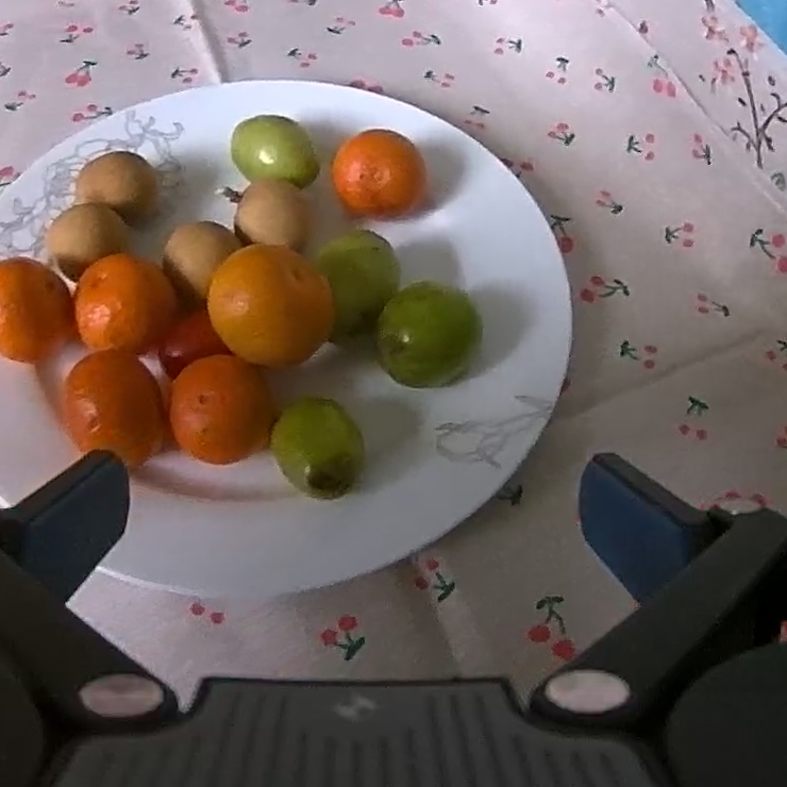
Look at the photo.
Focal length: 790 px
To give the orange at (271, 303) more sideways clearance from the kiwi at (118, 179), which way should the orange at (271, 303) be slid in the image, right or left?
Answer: Right.
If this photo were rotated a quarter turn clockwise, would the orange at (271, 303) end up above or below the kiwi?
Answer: Below.
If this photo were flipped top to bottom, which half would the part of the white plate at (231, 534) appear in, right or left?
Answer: Left.
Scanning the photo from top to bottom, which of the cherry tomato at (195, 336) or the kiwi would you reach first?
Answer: The kiwi.
